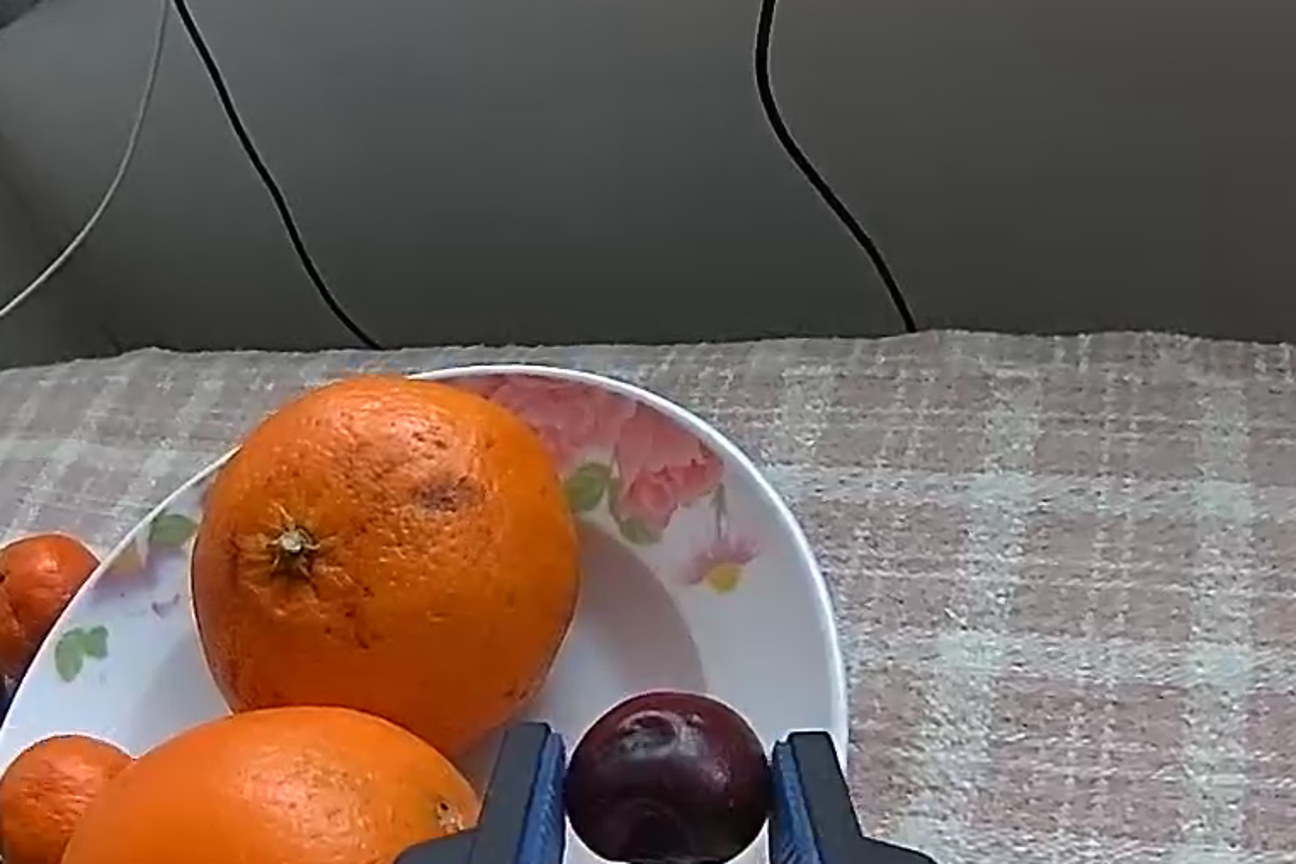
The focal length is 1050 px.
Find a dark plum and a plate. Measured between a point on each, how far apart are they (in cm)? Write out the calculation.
Dark plum: at (669, 776), depth ≈ 11.2 cm
Plate: at (698, 577), depth ≈ 18.5 cm
Offset in the image plane ≈ 1.7 cm
Depth offset = 18.5 - 11.2 = 7.3 cm
Straight-line distance = √(offset in the image plane² + depth offset²) = √(1.7² + 7.3²) = 7.5 cm
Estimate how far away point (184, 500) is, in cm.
23.0
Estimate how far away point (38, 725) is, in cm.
20.0
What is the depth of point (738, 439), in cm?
23.7
